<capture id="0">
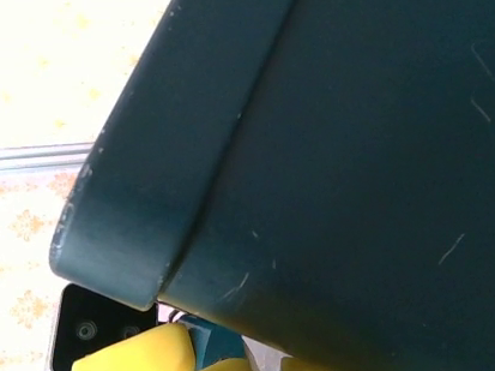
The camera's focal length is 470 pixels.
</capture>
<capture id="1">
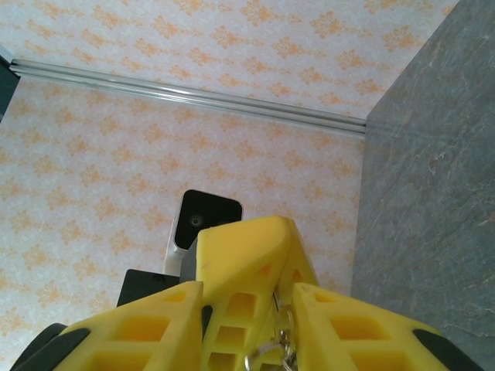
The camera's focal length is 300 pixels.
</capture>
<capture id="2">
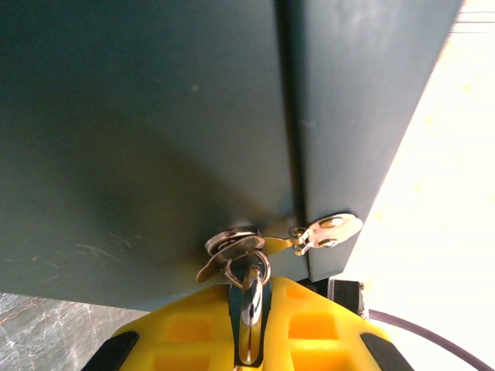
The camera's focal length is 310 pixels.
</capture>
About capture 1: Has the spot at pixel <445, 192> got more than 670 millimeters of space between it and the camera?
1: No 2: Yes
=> 1
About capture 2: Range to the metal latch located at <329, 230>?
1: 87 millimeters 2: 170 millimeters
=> 1
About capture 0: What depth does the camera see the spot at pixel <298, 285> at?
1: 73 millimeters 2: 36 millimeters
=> 1
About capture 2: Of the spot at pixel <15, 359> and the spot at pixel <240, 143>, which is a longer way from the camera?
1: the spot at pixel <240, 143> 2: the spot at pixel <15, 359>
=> 2
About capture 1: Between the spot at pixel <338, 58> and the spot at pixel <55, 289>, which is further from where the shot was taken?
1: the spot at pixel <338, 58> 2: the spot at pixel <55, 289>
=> 2
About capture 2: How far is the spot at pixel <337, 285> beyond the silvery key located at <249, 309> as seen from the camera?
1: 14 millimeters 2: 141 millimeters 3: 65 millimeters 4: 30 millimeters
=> 2
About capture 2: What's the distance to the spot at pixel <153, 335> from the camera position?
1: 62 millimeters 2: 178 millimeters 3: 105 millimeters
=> 1
